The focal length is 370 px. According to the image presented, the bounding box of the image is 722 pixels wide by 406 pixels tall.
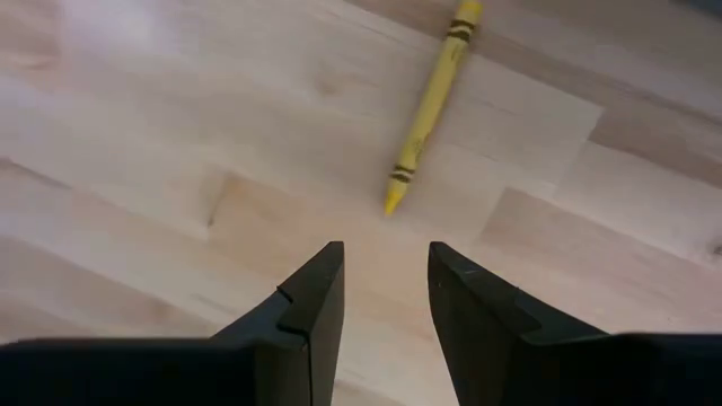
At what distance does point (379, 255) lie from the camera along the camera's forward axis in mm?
182

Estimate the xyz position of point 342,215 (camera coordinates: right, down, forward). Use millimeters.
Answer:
(-7, 7, 178)

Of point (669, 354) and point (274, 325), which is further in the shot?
point (274, 325)

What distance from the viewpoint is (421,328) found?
191mm

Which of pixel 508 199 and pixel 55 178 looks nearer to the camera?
pixel 508 199

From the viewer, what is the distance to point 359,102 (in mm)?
161

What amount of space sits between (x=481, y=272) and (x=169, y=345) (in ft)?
0.23

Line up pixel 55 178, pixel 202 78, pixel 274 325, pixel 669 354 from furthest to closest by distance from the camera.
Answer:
pixel 55 178, pixel 202 78, pixel 274 325, pixel 669 354

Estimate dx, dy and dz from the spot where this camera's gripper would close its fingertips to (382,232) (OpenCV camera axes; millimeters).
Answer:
(2, -3, 69)

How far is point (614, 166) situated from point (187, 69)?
0.19 meters

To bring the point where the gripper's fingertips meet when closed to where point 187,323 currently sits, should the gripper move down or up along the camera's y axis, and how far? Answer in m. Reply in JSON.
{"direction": "down", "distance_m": 0.053}

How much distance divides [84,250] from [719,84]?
0.31 meters

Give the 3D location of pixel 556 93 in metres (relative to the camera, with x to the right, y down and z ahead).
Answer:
(0.081, -0.044, 0.148)

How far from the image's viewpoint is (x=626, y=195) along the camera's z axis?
0.16 metres

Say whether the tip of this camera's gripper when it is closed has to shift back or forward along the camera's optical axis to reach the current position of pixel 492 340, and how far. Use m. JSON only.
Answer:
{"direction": "back", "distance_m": 0.040}

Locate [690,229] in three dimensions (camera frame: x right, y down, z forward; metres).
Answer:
(0.144, 0.012, 0.157)

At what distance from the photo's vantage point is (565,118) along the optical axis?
0.494ft

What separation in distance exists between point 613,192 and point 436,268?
4.29 inches

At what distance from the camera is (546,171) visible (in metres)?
0.16

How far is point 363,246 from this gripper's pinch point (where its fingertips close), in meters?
0.07

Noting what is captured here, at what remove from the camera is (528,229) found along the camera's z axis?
16.7 centimetres

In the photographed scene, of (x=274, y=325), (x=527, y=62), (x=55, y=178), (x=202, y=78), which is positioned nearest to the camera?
(x=274, y=325)

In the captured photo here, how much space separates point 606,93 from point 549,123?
23mm

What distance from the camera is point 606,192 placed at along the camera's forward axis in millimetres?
157

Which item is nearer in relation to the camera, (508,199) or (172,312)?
(508,199)

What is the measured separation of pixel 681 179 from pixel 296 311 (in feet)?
0.56

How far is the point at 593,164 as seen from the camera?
0.15 metres
